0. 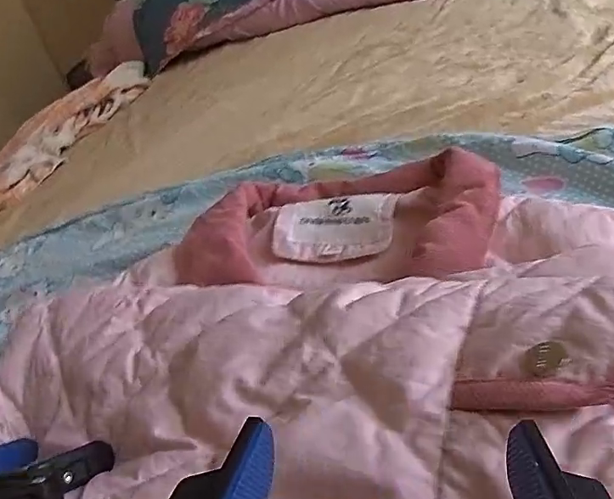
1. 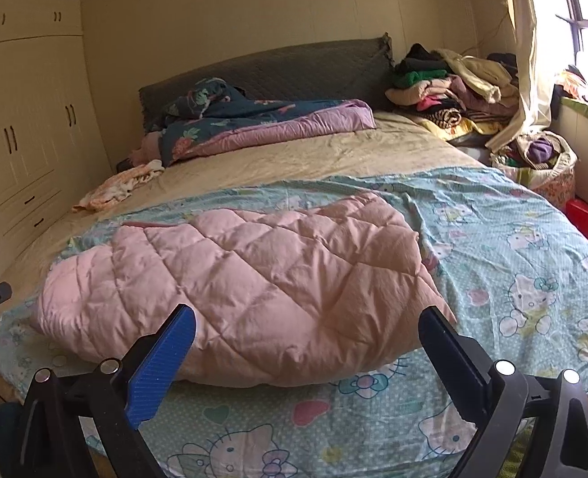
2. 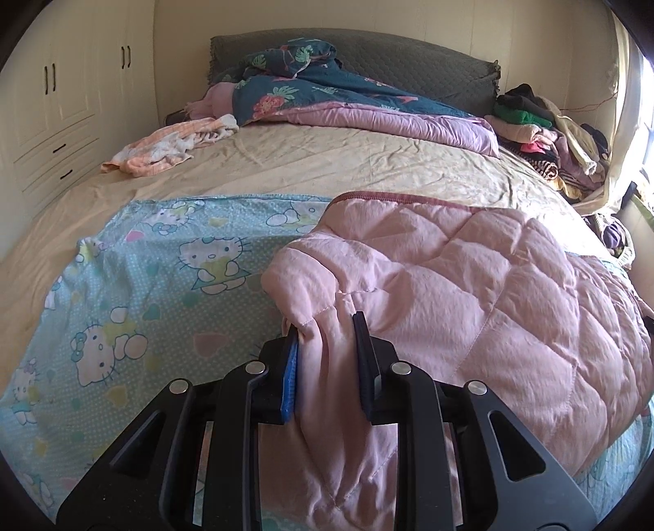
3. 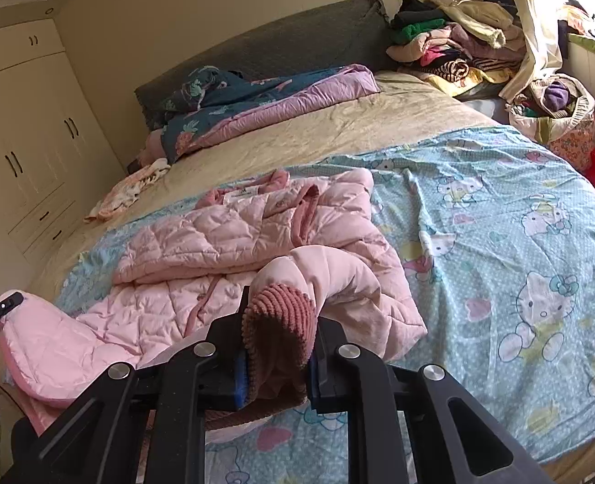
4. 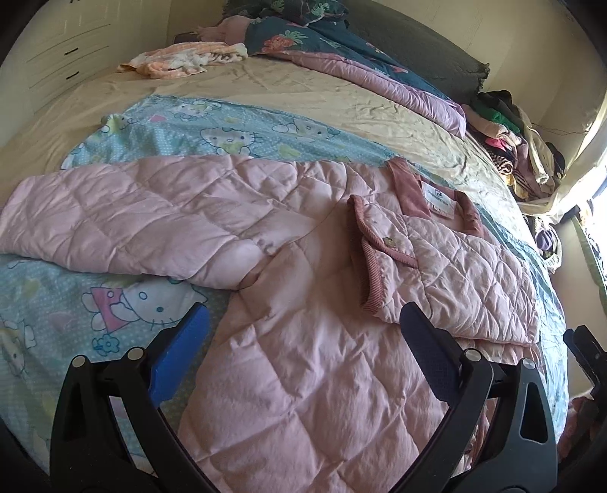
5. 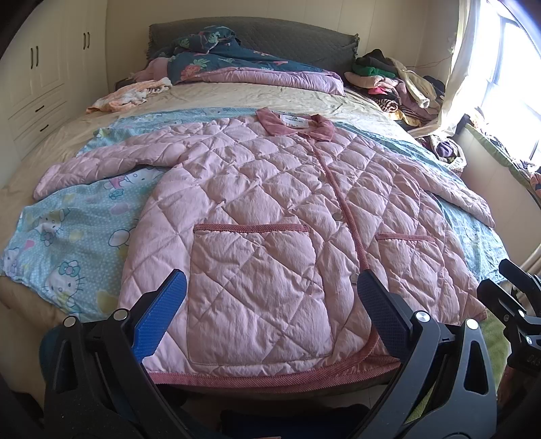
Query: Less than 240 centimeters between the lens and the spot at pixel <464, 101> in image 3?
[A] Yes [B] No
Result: A
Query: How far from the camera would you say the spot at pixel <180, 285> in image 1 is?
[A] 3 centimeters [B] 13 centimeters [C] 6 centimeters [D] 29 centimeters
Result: D
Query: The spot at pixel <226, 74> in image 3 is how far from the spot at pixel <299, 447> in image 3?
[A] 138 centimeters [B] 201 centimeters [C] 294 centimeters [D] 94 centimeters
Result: B
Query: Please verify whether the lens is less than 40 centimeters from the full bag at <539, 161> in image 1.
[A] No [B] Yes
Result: A
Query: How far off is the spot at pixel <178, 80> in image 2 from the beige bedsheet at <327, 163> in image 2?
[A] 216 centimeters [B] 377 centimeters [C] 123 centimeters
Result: A
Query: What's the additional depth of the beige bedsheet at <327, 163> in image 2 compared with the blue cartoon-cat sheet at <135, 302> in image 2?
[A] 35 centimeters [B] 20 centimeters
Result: A
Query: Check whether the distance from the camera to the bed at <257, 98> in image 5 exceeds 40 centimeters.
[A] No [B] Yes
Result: B
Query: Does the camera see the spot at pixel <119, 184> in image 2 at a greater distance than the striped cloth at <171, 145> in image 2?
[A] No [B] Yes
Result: A
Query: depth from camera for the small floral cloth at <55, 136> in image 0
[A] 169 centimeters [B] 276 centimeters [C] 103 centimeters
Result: C
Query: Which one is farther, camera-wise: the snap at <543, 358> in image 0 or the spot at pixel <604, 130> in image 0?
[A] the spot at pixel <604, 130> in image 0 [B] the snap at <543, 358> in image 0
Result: A
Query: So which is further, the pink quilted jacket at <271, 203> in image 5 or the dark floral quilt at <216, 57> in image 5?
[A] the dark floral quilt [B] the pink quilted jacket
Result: A
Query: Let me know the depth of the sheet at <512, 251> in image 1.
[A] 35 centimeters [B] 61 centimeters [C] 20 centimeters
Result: A
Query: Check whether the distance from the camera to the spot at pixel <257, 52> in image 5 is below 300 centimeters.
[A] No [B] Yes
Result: B
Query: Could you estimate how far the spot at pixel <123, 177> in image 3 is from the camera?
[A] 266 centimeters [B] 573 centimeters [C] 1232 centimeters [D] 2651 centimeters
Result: A
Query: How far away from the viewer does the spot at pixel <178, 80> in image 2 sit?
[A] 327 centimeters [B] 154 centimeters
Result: B
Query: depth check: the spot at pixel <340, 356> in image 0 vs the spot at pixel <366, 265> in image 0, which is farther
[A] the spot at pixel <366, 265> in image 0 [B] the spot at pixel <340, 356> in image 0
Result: A
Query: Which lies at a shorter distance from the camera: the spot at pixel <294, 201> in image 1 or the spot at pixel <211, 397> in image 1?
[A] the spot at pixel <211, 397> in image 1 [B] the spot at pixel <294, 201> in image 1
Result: A
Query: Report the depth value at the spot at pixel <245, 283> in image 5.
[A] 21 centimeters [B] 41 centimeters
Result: A
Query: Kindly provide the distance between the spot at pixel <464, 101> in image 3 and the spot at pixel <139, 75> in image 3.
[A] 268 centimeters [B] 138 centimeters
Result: A
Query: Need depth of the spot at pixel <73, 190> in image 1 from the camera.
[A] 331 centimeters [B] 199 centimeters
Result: B
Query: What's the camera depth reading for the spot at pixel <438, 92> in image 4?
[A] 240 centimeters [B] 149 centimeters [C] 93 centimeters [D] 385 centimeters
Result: C
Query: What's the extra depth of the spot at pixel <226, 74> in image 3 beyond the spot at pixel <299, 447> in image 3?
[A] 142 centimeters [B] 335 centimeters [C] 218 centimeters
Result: A
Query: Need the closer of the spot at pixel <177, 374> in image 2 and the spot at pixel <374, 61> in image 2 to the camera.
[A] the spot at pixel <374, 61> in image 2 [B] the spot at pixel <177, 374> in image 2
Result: B
